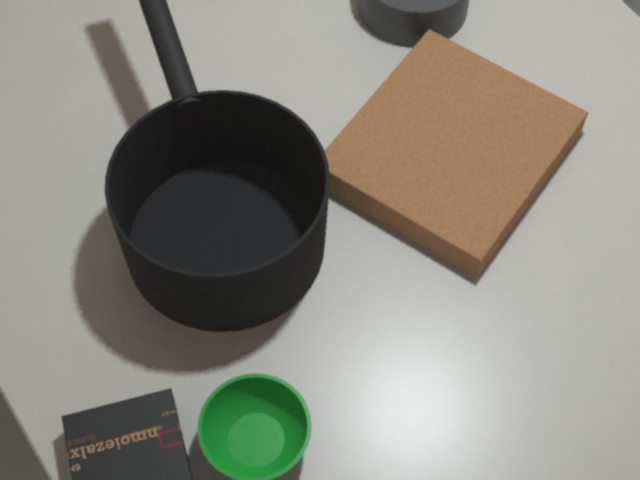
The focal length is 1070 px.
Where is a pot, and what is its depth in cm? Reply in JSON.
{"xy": [217, 199], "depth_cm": 90.7}
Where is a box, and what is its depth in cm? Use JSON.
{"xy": [452, 150], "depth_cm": 90.6}
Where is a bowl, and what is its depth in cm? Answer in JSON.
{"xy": [254, 427], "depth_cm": 80.3}
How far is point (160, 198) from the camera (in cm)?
90.7
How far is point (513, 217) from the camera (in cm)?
87.7
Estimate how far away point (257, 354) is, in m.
0.838
